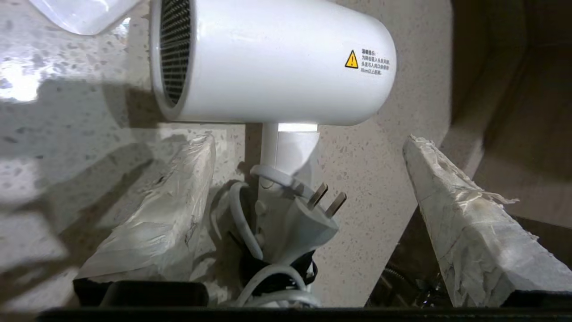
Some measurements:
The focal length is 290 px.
* **depth of pixel column 310, row 144:** 14.5 cm.
* **estimated depth of pixel column 275, row 233:** 15.1 cm.
* **nearer of pixel column 299, row 133 and pixel column 218, row 250:** Pixel column 299, row 133.
* **pixel column 284, row 165 range from camera:** 14.5 cm.
* **sensor-to-pixel column 162, row 129 distance:** 14.7 cm.
* **estimated depth of pixel column 281, row 149:** 14.3 cm.
* **direct distance pixel column 299, row 133–pixel column 275, row 233:** 5.4 cm.
